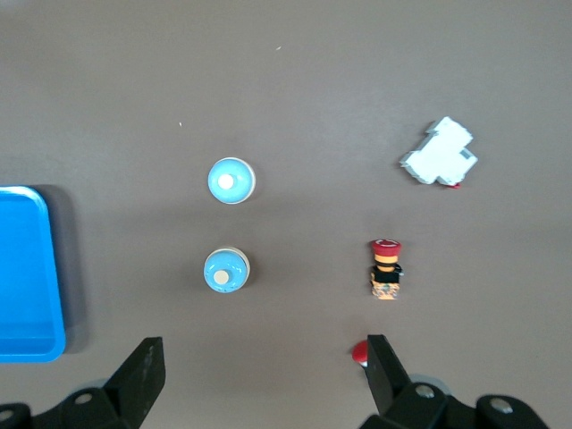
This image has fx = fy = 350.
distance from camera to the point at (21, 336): 21.2 inches.
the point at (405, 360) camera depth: 19.9 inches.
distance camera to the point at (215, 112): 18.6 inches.
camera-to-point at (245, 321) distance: 20.2 inches.
